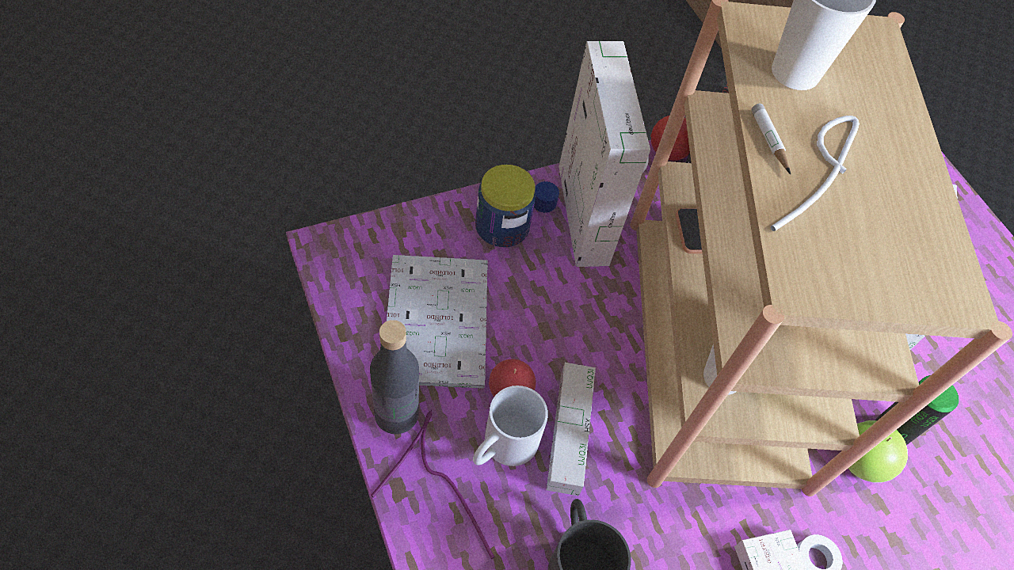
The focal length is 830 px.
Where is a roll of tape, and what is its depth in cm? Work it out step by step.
Location: (825, 548)
Edge pixels: (799, 552), (840, 552)
Size in pixels = 840 − 799 = 41 px
True size ≈ 5.3 cm
Distance = focal length × true size / size in pixels = 830 × 5.3 / 41 = 107.3 cm
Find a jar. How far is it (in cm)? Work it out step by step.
Location: (505, 205)
Edge pixels: (497, 245), (512, 166)
Size in pixels = √((512 − 497)² + (245 − 166)²) = 80 px
True size ≈ 12.4 cm
Distance = focal length × true size / size in pixels = 830 × 12.4 / 80 = 128.7 cm
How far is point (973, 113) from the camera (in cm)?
251.5
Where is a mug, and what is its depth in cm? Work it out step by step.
Location: (514, 420)
Edge pixels: (502, 463), (527, 387)
Size in pixels = √((527 − 502)² + (463 − 387)²) = 80 px
True size ≈ 10.6 cm
Distance = focal length × true size / size in pixels = 830 × 10.6 / 80 = 110.0 cm
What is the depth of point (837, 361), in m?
0.895
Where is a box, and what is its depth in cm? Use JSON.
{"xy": [602, 153], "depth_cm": 110.9}
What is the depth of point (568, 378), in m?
1.149
